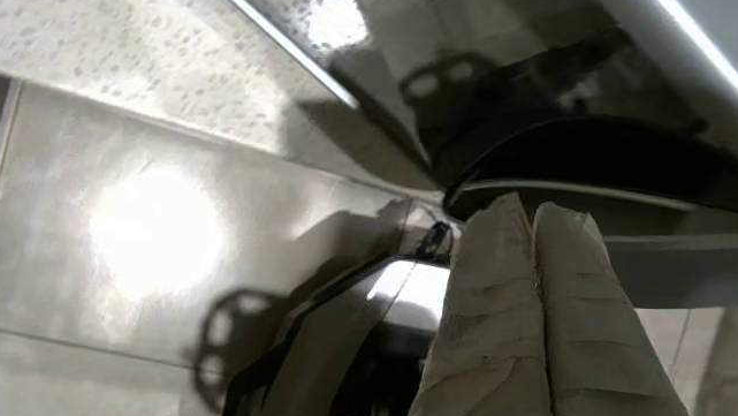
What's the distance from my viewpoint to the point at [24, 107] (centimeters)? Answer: about 112.8 cm
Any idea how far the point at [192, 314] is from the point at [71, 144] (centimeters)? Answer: about 29.8 cm
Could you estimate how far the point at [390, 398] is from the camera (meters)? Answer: about 1.064 m
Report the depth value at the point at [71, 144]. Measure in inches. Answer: about 45.0 in
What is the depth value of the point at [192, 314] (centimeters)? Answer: about 118.3 cm
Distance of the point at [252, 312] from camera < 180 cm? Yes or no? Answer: yes
